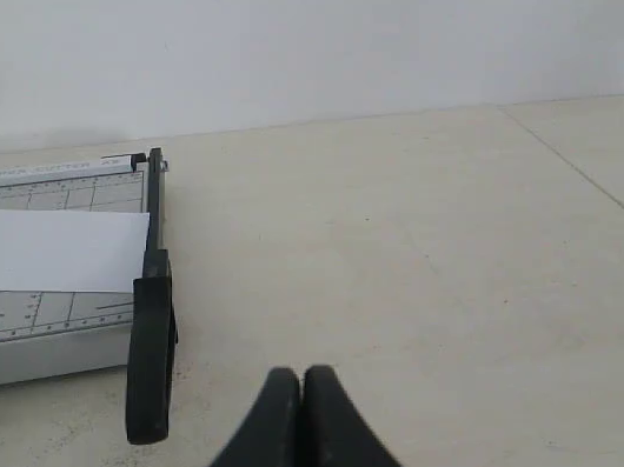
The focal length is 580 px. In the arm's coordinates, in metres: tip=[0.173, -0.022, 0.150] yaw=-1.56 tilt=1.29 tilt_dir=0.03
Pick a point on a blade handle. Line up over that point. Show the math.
Blade handle: at (151, 349)
Going straight down, the gripper lands: below the picture
Offset right in the picture ~ -0.077 m
Offset up in the picture ~ 0.119 m
Picture right, in the arm's axes = (cos(yaw), sin(yaw)) = (cos(-1.56), sin(-1.56)) = (0.011, -1.000)
Picture up, in the arm's axes = (-sin(yaw), cos(yaw)) = (1.000, 0.011)
Move = offset right * picture right + offset up * picture up = -0.077 * (0.011, -1.000) + 0.119 * (1.000, 0.011) = (0.118, 0.078) m
Goal = tip + move = (0.173, -0.022) + (0.118, 0.078) = (0.291, 0.056) m
Length of the move = sqrt(0.118**2 + 0.078**2) = 0.141 m
Already lined up (within 0.02 m)? 0.141 >= 0.02, so no
